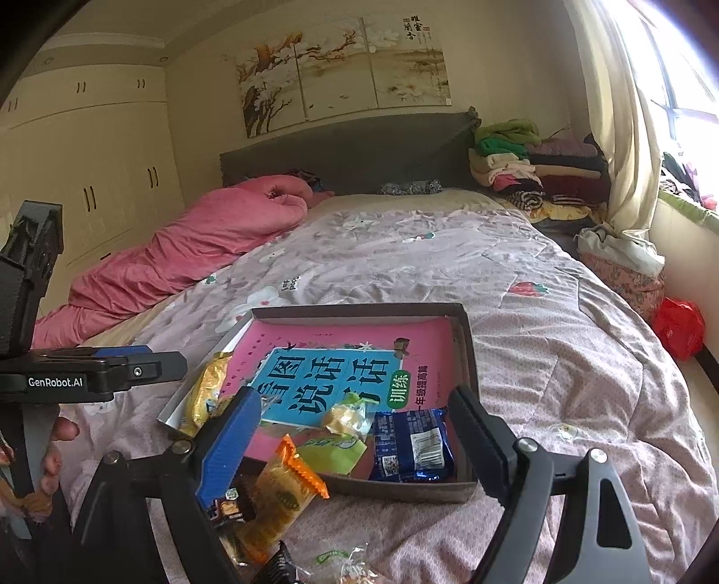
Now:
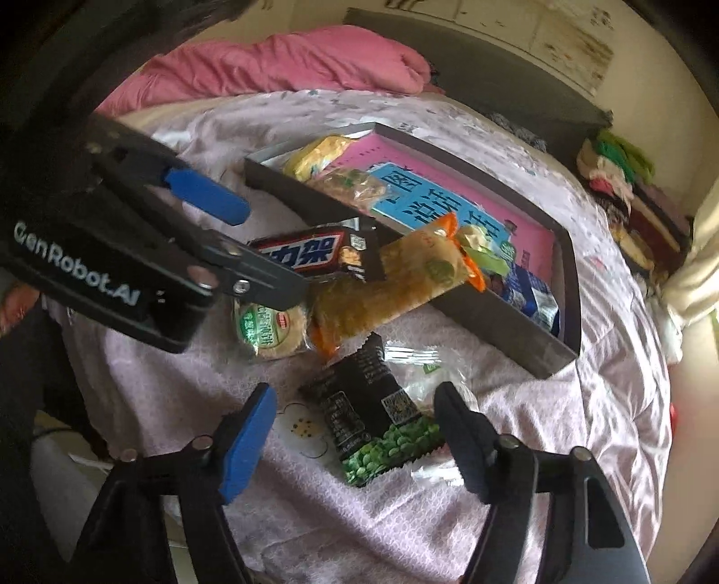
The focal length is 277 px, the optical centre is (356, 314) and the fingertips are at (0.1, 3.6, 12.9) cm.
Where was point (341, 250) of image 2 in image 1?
[221, 506]
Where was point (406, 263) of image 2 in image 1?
[267, 497]
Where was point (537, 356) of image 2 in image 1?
[439, 496]
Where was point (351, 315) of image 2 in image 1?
[256, 540]
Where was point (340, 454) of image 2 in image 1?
out of view
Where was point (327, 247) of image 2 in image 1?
[213, 506]
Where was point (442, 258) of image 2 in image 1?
[285, 489]
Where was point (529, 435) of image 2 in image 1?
[453, 567]
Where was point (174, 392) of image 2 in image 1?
out of view
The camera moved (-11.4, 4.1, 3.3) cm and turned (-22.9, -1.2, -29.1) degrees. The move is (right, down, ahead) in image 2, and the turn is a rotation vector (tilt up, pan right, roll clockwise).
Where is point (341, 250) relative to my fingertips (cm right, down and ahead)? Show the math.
Same point in image 1: (221, 506)
Lens distortion: too large to triangulate
Depth by eye ~ 12.9 cm
Right of the camera = (x - centre x) * depth / focal length = (341 - 356) * 12.9 / 277 = -0.7 cm
Down from the camera = (y - centre y) * depth / focal length = (250 - 314) * 12.9 / 277 = -3.0 cm
Offset = (right, down, depth) - fingertips = (-0.7, -3.0, 12.9) - (0.1, 3.6, 12.9) = (-0.8, -6.6, 0.0) cm
Between the fingers? no
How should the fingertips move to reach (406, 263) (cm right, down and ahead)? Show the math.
Same point in image 1: (267, 497)
Lens distortion: too large to triangulate
Depth by eye ~ 13.7 cm
Right of the camera = (x - centre x) * depth / focal length = (406 - 356) * 13.7 / 277 = 2.5 cm
Down from the camera = (y - centre y) * depth / focal length = (263 - 314) * 13.7 / 277 = -2.5 cm
Offset = (right, down, depth) - fingertips = (2.5, -2.5, 13.7) - (0.1, 3.6, 12.9) = (2.4, -6.1, 0.8) cm
Between the fingers? no
